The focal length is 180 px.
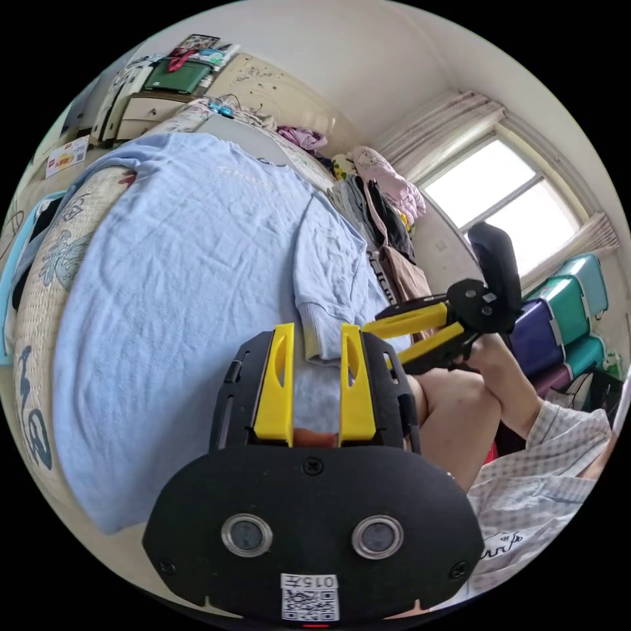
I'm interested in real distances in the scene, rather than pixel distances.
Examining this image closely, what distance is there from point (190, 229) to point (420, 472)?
250mm

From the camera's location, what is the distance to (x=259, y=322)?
0.162 m

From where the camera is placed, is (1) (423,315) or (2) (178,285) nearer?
(2) (178,285)

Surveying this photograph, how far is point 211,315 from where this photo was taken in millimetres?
134

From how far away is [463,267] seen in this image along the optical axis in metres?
1.257

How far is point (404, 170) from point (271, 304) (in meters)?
2.121

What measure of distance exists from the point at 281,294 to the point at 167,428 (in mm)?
161

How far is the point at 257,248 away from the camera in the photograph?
0.210 metres

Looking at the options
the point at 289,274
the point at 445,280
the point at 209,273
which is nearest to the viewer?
the point at 209,273

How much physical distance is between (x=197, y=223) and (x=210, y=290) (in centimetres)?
9.5

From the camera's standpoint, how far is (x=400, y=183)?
3.247 feet

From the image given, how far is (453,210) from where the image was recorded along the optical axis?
1.383 m

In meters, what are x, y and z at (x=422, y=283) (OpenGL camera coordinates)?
(0.386, 0.137, -0.621)

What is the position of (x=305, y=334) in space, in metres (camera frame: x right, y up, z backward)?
(-0.014, -0.015, -0.184)

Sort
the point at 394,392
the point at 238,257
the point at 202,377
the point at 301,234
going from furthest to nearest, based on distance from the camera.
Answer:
the point at 301,234, the point at 238,257, the point at 202,377, the point at 394,392

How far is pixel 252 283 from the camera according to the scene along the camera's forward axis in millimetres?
178

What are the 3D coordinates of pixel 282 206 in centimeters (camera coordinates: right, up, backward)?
(-7.1, 22.4, -31.8)

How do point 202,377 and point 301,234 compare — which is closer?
point 202,377

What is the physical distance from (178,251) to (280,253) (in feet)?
0.428

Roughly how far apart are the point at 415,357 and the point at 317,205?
1.507 feet

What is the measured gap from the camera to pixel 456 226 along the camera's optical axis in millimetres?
1286

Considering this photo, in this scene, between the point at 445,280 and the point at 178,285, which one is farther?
the point at 445,280

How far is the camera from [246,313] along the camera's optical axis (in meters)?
0.157
